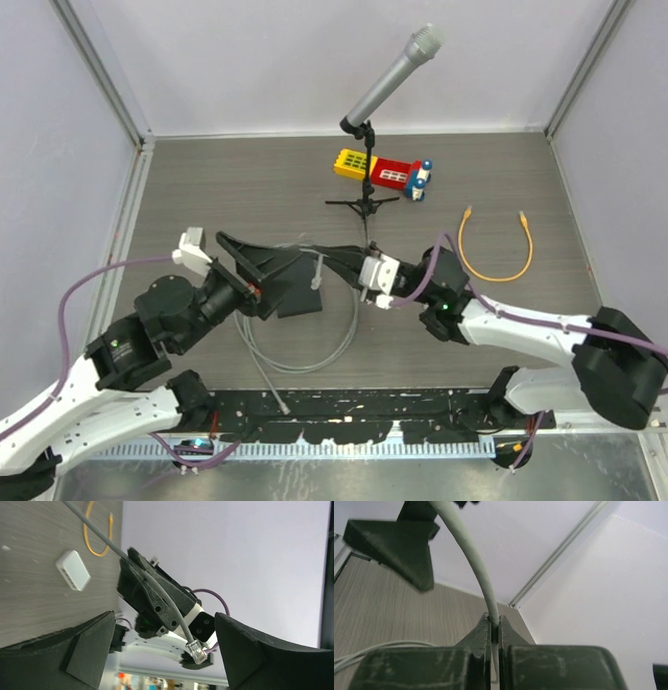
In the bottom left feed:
the switch near (73, 569) distance (gripper tips) - 17 in
